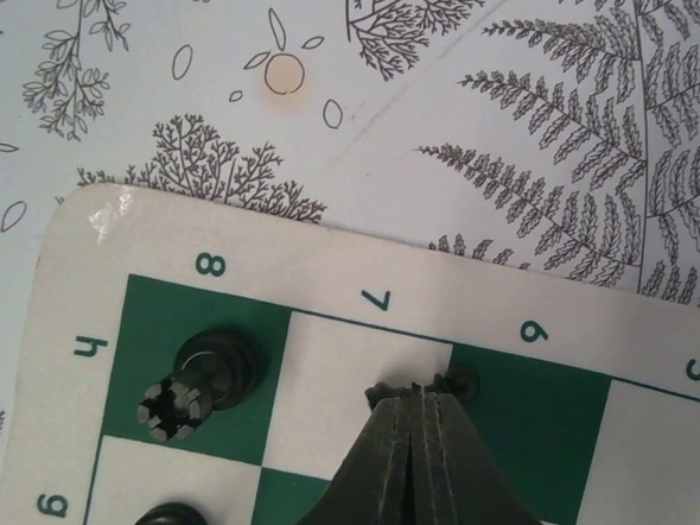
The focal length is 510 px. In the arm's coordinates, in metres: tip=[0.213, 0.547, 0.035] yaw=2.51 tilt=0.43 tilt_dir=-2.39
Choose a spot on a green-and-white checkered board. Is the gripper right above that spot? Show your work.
Green-and-white checkered board: pixel (634, 436)
Spot straight below the gripper: (415, 392)
Offset right in the image ≈ 0.050 m
Offset up in the image ≈ -0.011 m
Image right, in the arm's axes = (cos(yaw), sin(yaw)) = (cos(2.51), sin(2.51)) = (-0.807, 0.590)
Image up, in the arm's axes = (-sin(yaw), cos(yaw)) = (-0.590, -0.807)
Move = offset right × image right + offset up × image up = 0.050 × (-0.807, 0.590) + (-0.011) × (-0.590, -0.807) = (-0.034, 0.038) m
Target = tip + move = (0.213, 0.547) + (-0.034, 0.038) = (0.179, 0.585) m
Distance to move = √((-0.034)² + 0.038²) = 0.051 m
Lined up (within 0.02 m)? 0.051 ≥ 0.02, so no
